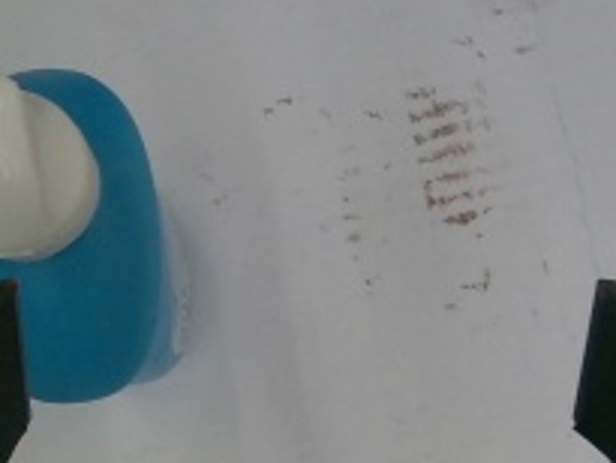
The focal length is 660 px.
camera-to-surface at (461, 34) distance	35.4 centimeters
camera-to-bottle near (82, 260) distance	14.3 centimeters
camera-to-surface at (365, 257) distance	32.7 centimeters
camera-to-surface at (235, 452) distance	30.3 centimeters
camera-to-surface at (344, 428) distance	31.1 centimeters
